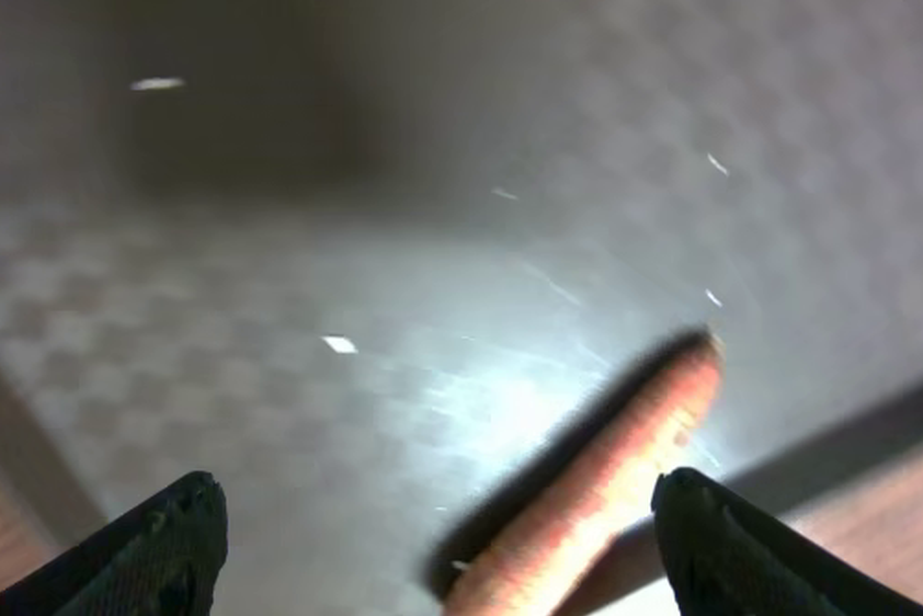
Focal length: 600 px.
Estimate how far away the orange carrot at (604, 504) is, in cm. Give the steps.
Real size ≈ 2.5 cm
Edges: (566, 469), (627, 525)
Size in pixels = √((627 - 566)² + (525 - 469)²) = 83 px
Distance = focal length × real size / size in pixels = 600 × 2.5 / 83 = 18.1 cm
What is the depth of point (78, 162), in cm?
16.7
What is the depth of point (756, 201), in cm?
18.3
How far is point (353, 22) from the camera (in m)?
0.17
